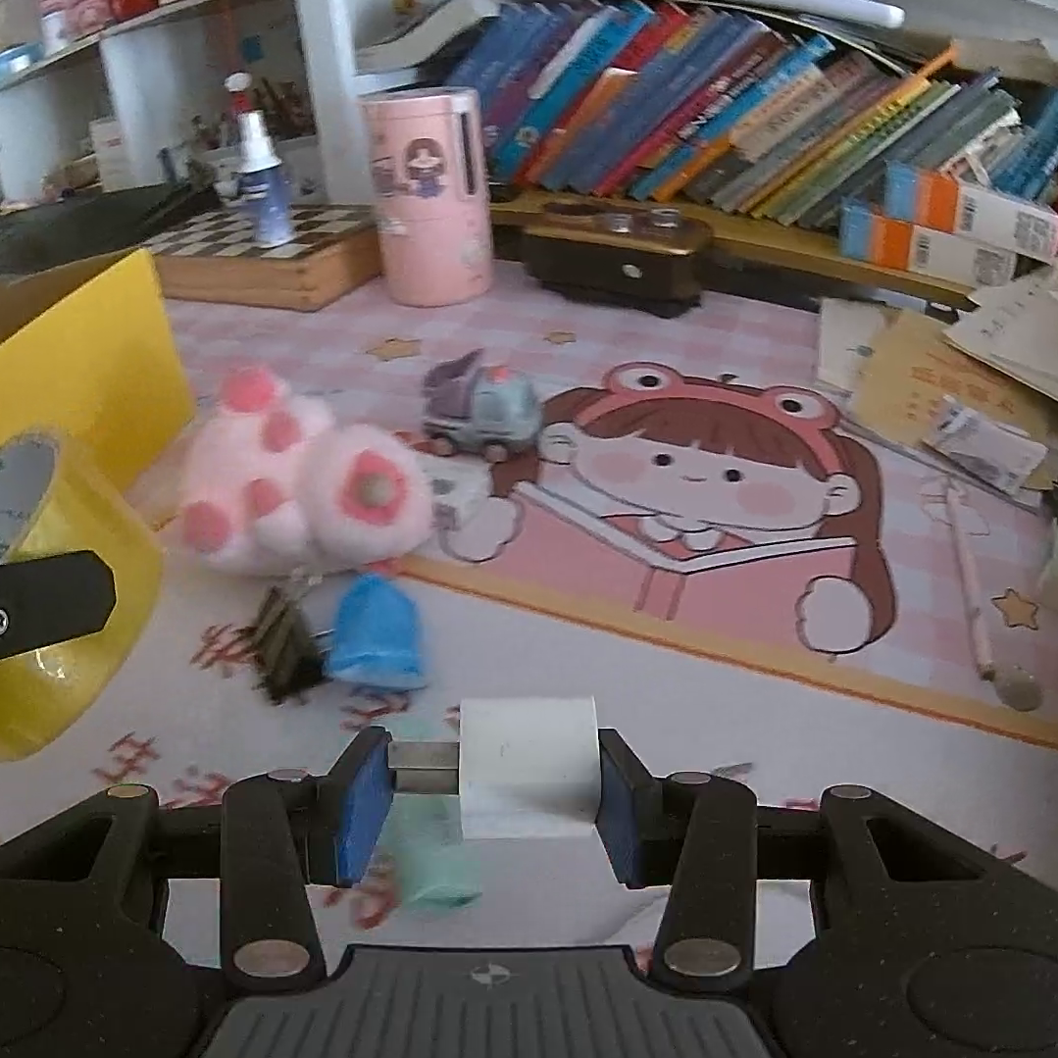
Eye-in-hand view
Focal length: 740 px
**Does nudging the white charger plug toward the left edge of the picture mean closing in on the fluffy plush paw sideways?**
yes

**Looking from the camera, on which side of the white charger plug would you fail to find the black binder clip, right or left?**
right

**At a constant speed, which of the white charger plug or the black binder clip would the camera reach later if heading straight for it?**
the black binder clip

**If a cord tied at the lens exactly reached the fluffy plush paw, would it be too short for the white charger plug?**
no

